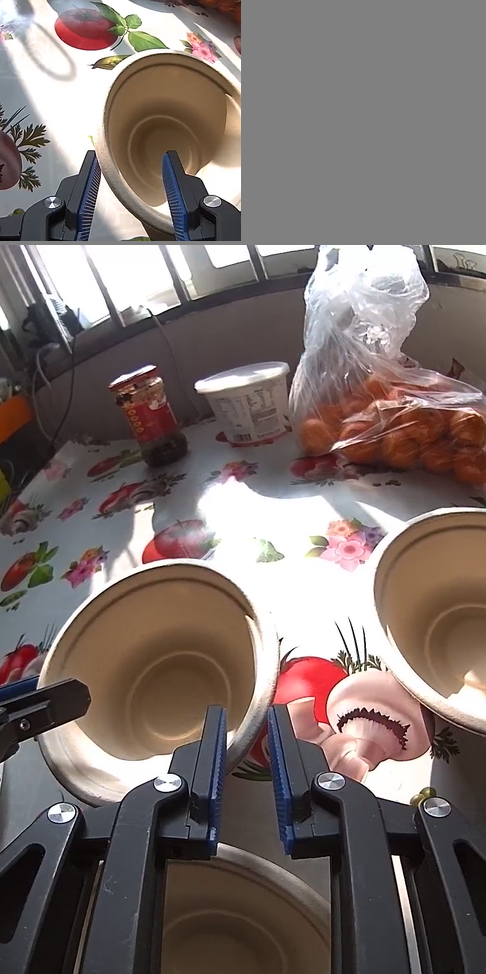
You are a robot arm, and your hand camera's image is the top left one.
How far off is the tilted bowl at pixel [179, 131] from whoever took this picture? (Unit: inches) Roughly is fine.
about 7 inches

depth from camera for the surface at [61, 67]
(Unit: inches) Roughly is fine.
about 8 inches

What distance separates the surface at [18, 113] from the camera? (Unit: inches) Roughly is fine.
about 7 inches

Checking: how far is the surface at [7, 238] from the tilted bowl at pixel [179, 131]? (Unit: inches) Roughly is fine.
about 6 inches

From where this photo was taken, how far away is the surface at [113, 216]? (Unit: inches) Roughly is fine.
about 6 inches

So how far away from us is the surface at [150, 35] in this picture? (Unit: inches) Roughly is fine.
about 10 inches

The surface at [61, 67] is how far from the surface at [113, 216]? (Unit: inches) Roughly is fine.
about 5 inches

